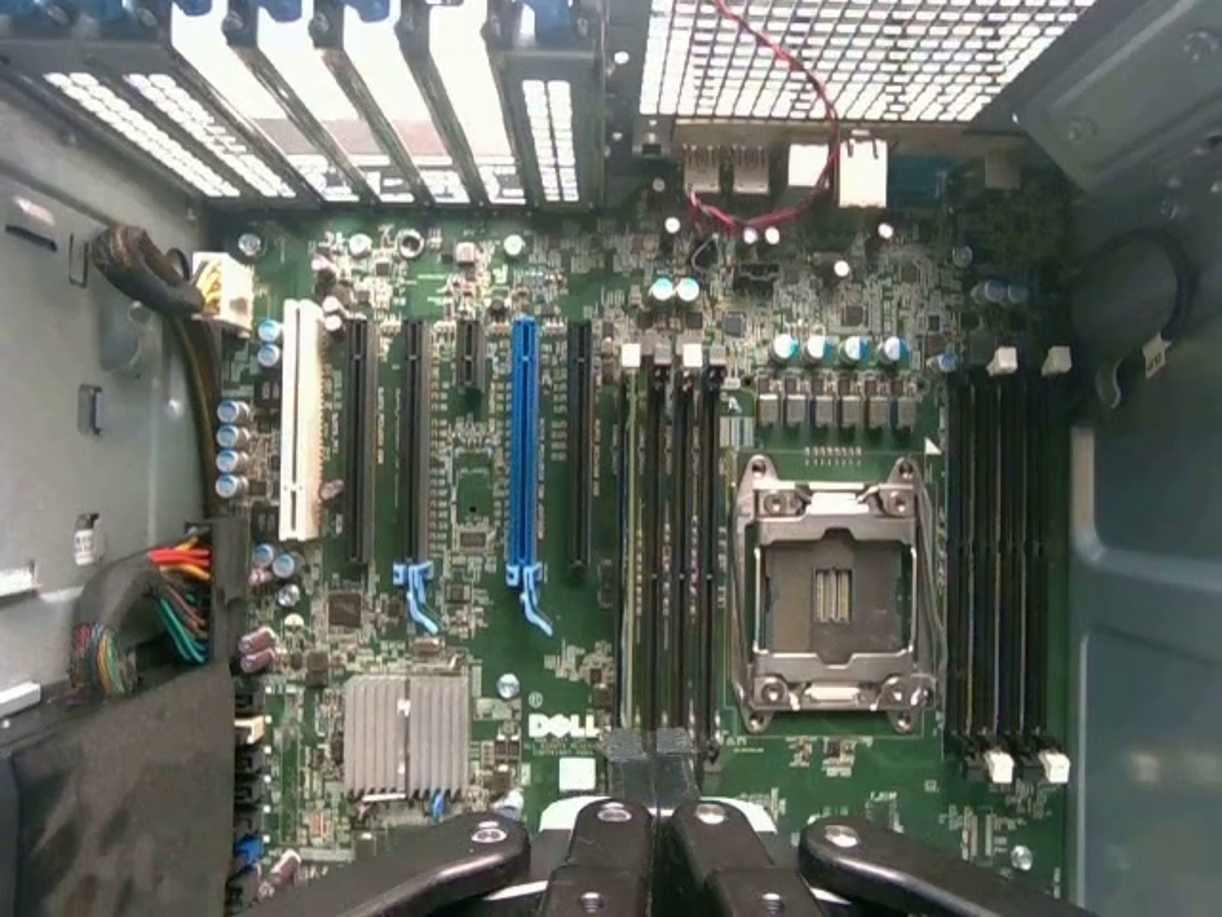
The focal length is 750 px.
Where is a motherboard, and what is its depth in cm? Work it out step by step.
Position in the image: (646, 469)
Opposite edges: (253, 530), (1064, 528)
Apparent size = √((1064 − 253)² + (530 − 528)²) = 811 px
True size ≈ 30.8 cm
Distance from the camera = focal length × true size ÷ apparent size = 750 × 30.8 ÷ 811 = 28.5 cm
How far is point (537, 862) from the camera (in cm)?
8.9
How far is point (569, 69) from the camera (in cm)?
18.4
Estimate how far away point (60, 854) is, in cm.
17.5
